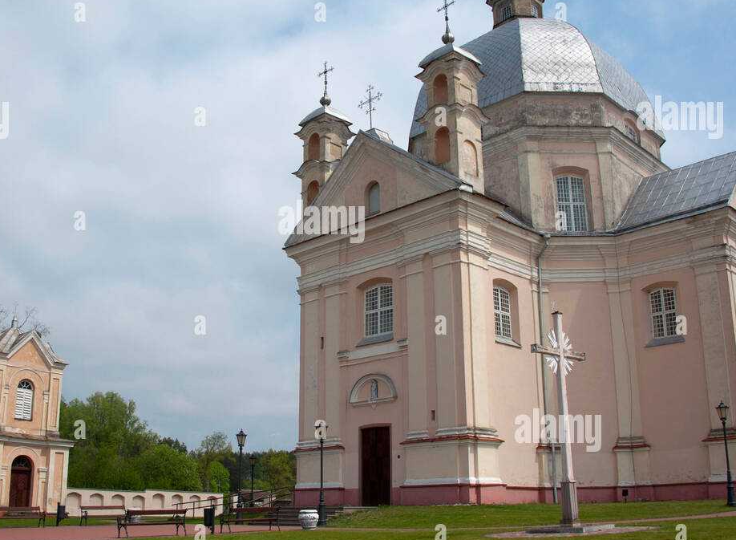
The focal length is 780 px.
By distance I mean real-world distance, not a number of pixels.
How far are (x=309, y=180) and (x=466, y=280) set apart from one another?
381 inches

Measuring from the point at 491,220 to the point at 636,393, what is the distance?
756 cm

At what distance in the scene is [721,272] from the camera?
25.2 metres

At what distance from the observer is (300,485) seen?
2672 centimetres

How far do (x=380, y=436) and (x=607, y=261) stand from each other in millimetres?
10025

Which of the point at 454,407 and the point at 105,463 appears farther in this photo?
the point at 105,463

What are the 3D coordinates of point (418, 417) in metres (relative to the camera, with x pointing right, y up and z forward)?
(1.54, -4.49, 23.94)

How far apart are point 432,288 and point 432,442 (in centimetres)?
471

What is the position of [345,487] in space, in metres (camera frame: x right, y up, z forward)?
(-0.76, -7.08, 25.51)

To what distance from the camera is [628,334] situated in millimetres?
26970

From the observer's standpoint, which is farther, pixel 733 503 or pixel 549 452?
pixel 549 452

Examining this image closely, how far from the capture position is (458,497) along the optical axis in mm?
21955

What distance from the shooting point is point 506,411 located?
24.6 m

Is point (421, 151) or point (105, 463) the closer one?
point (421, 151)

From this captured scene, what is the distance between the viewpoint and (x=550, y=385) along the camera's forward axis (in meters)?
26.3

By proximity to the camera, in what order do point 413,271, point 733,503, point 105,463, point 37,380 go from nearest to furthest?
point 733,503 → point 413,271 → point 37,380 → point 105,463

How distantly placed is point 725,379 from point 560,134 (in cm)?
1022

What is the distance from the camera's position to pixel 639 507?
19.5m

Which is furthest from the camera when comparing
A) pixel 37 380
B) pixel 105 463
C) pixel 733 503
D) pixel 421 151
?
pixel 105 463

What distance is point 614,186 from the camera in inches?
1142

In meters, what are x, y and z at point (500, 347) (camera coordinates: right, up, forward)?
(4.18, -2.45, 24.97)

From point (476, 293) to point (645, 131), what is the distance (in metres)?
13.3

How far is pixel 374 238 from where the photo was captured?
26768 mm
